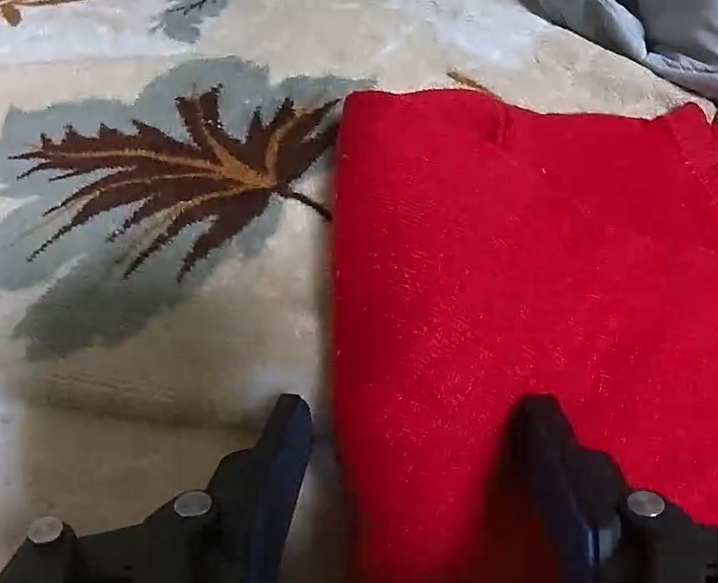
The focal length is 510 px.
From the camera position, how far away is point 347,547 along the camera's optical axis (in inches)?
3.88

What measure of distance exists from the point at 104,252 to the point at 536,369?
0.112m

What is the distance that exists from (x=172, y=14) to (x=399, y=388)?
0.184 meters

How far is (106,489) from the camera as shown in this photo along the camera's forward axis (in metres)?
0.093

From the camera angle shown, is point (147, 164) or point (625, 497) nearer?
point (625, 497)

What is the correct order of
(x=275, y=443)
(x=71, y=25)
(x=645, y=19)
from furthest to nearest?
(x=645, y=19) > (x=71, y=25) > (x=275, y=443)

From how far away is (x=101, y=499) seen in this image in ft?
0.302

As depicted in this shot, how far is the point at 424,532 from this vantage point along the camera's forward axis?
9.2 centimetres

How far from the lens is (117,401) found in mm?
104

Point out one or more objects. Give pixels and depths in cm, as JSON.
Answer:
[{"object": "red knitted sweater", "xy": [538, 286], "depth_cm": 12.1}]

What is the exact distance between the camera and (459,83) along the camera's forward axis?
0.183 meters

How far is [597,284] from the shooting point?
125mm

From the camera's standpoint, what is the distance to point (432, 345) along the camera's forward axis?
110 millimetres

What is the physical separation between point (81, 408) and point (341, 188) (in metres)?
0.087

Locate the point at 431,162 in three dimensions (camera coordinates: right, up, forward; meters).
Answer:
(0.020, 0.036, 0.137)

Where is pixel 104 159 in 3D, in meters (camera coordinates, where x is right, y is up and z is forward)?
(-0.079, 0.039, 0.139)

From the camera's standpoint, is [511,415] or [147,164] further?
[147,164]

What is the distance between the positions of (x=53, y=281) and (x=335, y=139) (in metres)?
0.094
